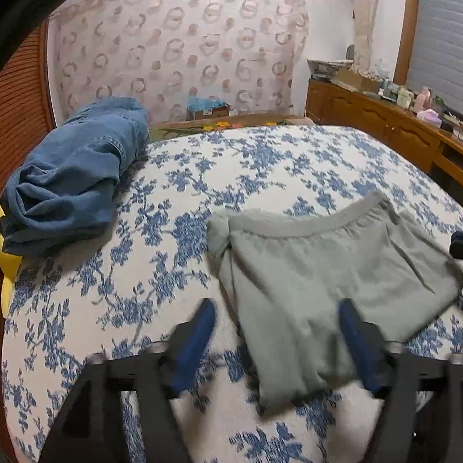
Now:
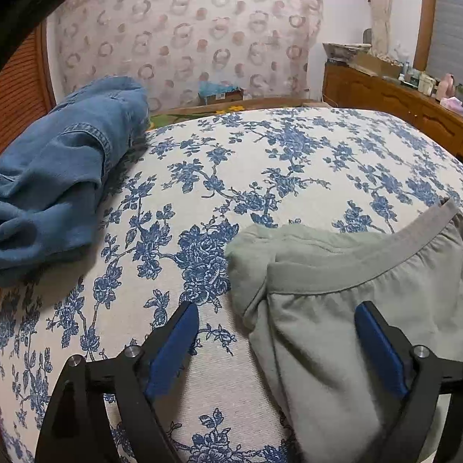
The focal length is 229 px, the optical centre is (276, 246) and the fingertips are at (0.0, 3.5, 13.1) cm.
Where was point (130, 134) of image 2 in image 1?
[137, 146]
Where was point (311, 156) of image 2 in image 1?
[275, 166]
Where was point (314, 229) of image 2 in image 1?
[267, 212]
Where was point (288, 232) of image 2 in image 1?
[248, 212]
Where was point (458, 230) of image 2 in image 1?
[385, 212]
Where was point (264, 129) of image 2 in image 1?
[240, 145]
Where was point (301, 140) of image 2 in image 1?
[269, 154]
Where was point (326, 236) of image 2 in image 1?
[275, 215]
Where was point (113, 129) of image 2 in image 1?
[126, 142]
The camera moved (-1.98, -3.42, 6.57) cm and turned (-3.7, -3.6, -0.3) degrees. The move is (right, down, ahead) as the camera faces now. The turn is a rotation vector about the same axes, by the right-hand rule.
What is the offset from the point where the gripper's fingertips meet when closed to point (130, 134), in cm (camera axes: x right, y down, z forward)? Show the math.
In image 1: (137, 146)
Lens distortion: too large to triangulate
Depth by eye ≈ 18.4 cm
Right of the camera ≈ -15.4 cm
Down from the camera ≈ -12.0 cm
From the fingertips = (right, down, depth) - fingertips = (-15.4, -12.0, 18.4) - (0.0, 3.5, 13.1) = (-15.4, -15.5, 5.3) cm
Would the fingertips close on that exact spot? no
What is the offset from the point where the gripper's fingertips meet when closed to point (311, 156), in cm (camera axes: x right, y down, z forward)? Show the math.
In image 1: (275, 166)
Lens distortion: too large to triangulate
Depth by eye ≈ 22.6 cm
Right of the camera ≈ 3.7 cm
Down from the camera ≈ -9.5 cm
From the fingertips = (right, down, depth) - fingertips = (3.7, -9.5, 22.6) - (0.0, 3.5, 13.1) = (3.7, -13.0, 9.5) cm
Would the fingertips close on that exact spot? no
